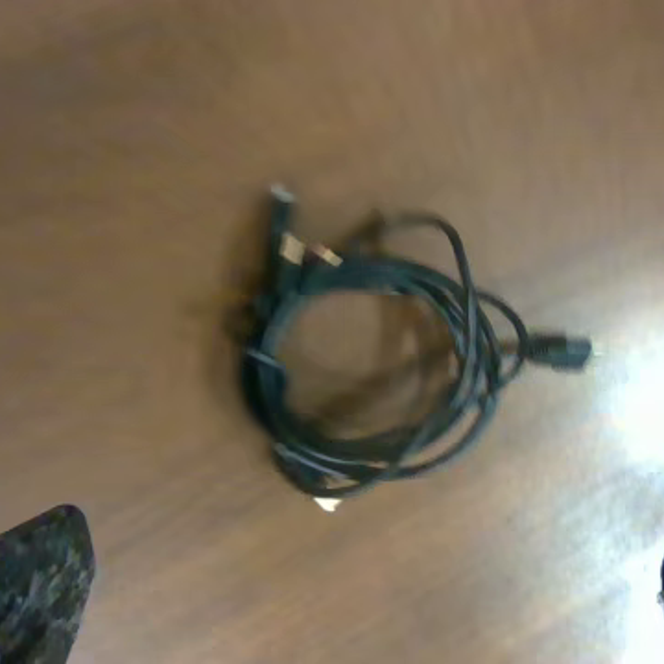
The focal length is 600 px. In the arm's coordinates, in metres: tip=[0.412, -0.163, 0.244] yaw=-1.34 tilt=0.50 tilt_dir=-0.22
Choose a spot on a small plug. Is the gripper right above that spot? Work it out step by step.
Small plug: pixel (559, 351)
Spot straight below the gripper: (285, 391)
Error right in the picture ~ 0.171 m
Error up in the picture ~ 0.020 m
Picture right, in the arm's axes = (cos(yaw), sin(yaw)) = (cos(-1.34), sin(-1.34)) = (0.229, -0.973)
Picture up, in the arm's axes = (-sin(yaw), cos(yaw)) = (0.973, 0.229)
Move = error right * picture right + error up * picture up = 0.171 * (0.229, -0.973) + 0.020 * (0.973, 0.229) = (0.059, -0.162) m
New position = tip + move = (0.412, -0.163) + (0.059, -0.162) = (0.471, -0.325) m
Length of the move = sqrt(0.059**2 + (-0.162)**2) = 0.172 m
Lined up (within 0.02 m)? 0.172 >= 0.02, so no
